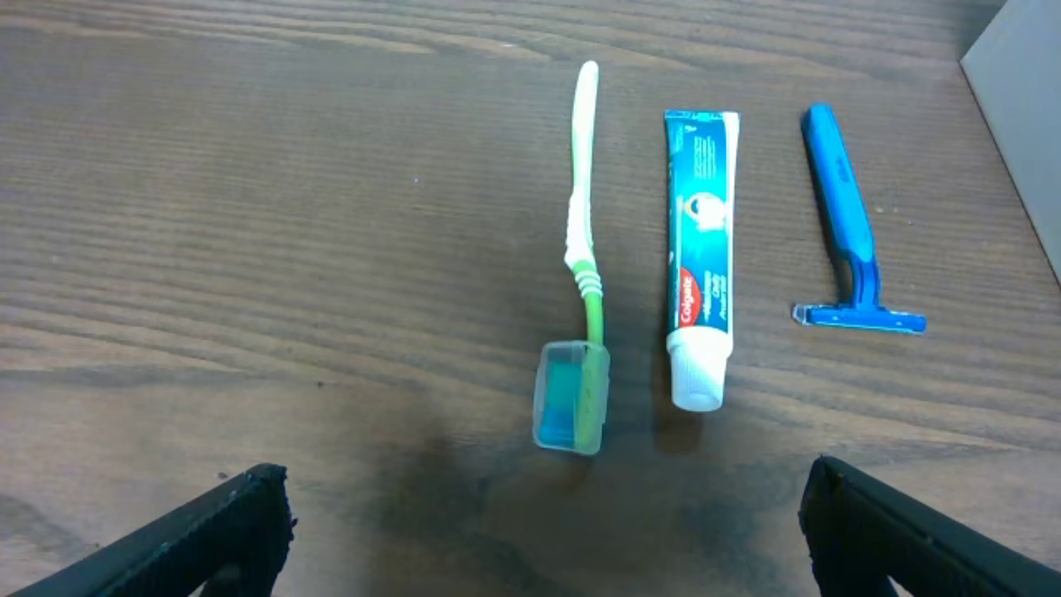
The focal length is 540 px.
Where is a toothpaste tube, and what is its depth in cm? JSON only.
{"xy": [702, 131], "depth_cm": 23.3}
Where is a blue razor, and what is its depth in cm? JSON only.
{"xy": [859, 314], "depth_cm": 19.3}
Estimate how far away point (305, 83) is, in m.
0.269
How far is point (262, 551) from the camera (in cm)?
8.6
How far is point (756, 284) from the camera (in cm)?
20.9
